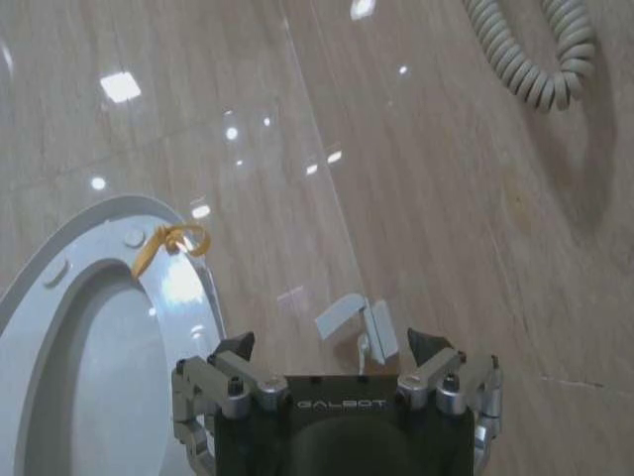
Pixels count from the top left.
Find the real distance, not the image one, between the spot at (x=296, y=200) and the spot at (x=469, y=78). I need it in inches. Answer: Looks like 23.9 in.
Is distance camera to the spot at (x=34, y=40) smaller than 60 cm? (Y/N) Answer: N
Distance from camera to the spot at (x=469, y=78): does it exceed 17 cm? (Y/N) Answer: Y
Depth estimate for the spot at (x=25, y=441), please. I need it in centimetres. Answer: It's about 44.4 cm away.
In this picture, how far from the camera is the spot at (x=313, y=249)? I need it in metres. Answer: Close to 0.856 m.
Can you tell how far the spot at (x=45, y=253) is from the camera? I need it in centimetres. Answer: Maybe 56.1 cm.
